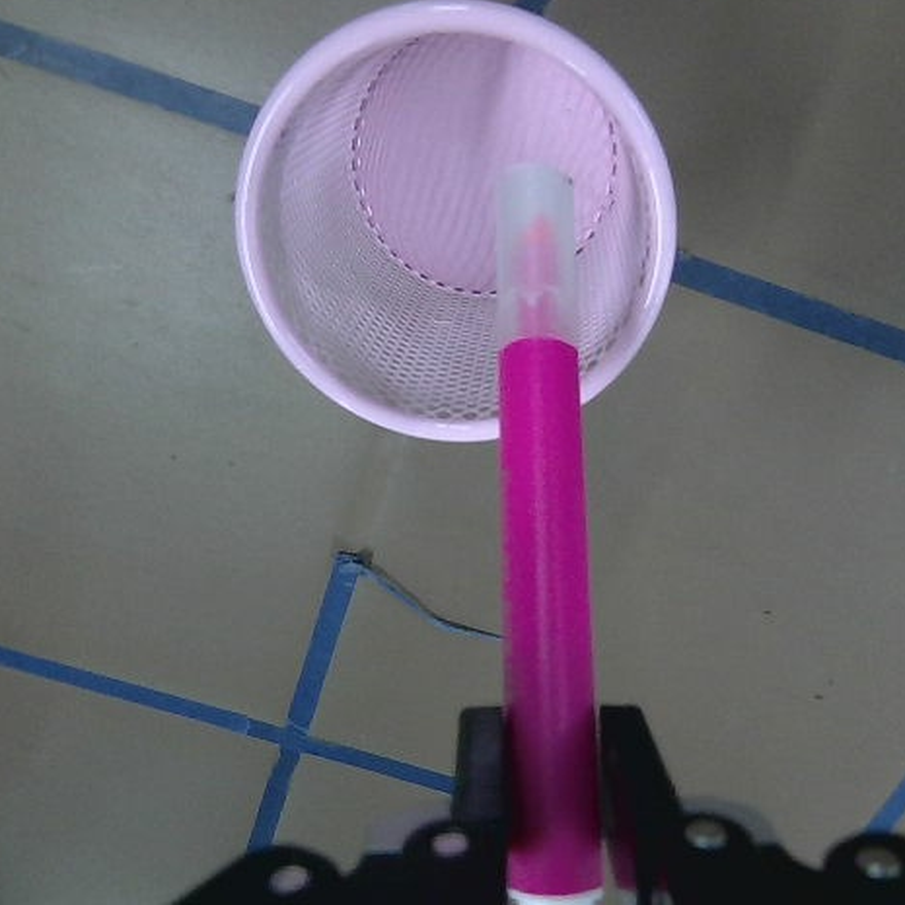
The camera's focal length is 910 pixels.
Operator: How far away is the pink pen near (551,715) from the hand's fingertips?
1. 93 mm 2. 10 mm 3. 44 mm 4. 21 mm
Robot: 4
